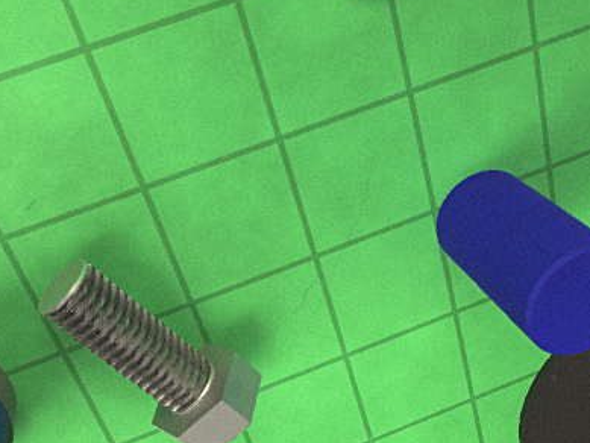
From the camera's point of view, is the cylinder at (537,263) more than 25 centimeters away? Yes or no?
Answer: No.
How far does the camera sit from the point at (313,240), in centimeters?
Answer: 24
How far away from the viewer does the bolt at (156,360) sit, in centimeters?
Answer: 22
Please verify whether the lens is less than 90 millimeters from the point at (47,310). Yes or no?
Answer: No.
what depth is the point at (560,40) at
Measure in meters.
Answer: 0.23
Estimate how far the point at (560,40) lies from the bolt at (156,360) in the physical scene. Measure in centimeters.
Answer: 16
